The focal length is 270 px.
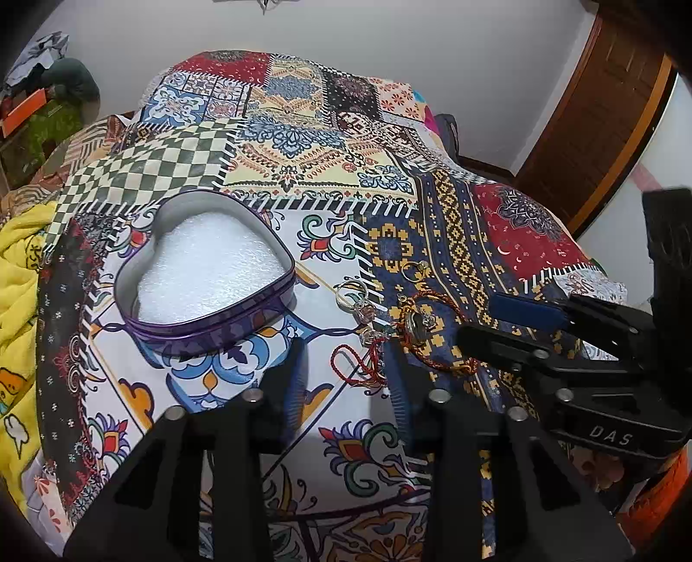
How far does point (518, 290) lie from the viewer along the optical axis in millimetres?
212

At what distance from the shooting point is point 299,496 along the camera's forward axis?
3.34 inches

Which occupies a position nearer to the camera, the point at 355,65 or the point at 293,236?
the point at 293,236

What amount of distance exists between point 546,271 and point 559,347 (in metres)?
0.08

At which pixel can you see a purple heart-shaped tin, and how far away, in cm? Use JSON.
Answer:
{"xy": [203, 276], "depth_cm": 13.2}

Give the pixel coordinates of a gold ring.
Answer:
[412,270]

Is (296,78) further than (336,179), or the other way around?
(296,78)

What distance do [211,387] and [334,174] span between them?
0.609 feet

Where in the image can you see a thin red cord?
(336, 360)

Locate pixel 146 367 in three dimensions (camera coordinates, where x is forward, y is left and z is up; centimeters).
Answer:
(10.7, 10.8, -4.8)

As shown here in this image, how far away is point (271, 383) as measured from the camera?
8.4cm

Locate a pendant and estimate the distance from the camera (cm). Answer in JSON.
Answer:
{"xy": [418, 324], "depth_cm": 17.3}

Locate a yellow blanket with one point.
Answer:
[21,276]

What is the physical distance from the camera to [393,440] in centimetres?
12.2

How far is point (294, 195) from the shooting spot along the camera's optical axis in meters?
0.20

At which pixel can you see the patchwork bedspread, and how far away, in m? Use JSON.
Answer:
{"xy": [302, 142], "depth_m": 0.231}

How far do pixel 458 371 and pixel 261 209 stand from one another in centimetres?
18.5

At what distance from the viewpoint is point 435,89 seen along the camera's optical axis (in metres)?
1.23

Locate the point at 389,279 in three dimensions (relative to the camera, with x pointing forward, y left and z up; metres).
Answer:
(0.198, -0.031, 0.000)

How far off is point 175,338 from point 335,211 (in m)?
0.15

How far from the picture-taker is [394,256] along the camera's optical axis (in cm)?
21.2

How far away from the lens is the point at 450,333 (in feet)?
0.57

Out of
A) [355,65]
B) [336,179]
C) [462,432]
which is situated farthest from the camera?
[355,65]
